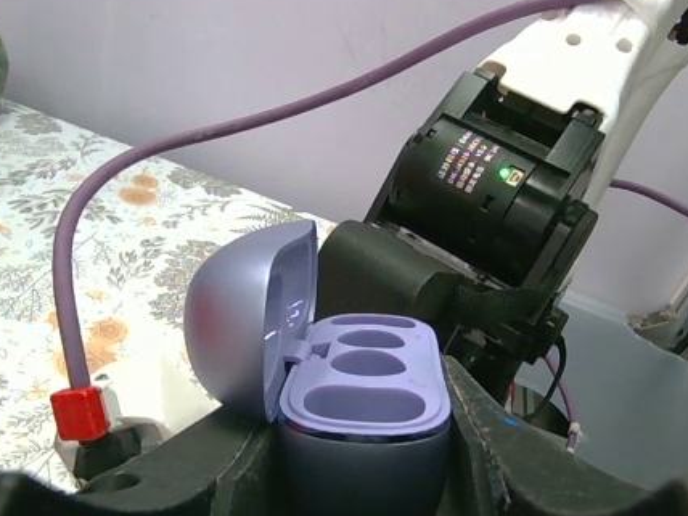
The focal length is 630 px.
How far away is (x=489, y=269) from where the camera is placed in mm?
253

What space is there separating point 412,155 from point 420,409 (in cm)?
17.8

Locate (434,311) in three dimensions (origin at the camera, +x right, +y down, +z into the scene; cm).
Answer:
(3.1, 1.8, 21.2)

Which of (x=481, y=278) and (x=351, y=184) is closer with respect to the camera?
(x=481, y=278)

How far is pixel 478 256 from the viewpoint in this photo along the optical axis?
0.253 metres

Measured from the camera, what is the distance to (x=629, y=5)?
0.907 feet

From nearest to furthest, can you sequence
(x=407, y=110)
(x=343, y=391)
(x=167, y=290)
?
1. (x=343, y=391)
2. (x=167, y=290)
3. (x=407, y=110)

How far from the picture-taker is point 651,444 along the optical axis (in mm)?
579

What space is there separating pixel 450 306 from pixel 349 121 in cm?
58.6

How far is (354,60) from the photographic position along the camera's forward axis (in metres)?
0.747

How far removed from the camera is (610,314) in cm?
78.2

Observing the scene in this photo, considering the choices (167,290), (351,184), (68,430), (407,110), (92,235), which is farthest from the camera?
(351,184)

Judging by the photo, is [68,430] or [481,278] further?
[481,278]

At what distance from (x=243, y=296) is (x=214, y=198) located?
69.1cm

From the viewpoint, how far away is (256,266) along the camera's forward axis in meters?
0.094

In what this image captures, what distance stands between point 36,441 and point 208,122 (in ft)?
1.676

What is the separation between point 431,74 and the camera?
73.3cm

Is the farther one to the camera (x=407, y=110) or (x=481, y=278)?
(x=407, y=110)

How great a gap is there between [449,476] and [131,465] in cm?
5.5

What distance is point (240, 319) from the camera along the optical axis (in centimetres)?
9.0

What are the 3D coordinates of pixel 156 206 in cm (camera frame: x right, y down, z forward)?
(-20.6, -5.6, 71.1)

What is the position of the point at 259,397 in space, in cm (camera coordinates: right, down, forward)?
(-1.2, 2.1, 9.3)

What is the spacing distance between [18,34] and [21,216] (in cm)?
35.2
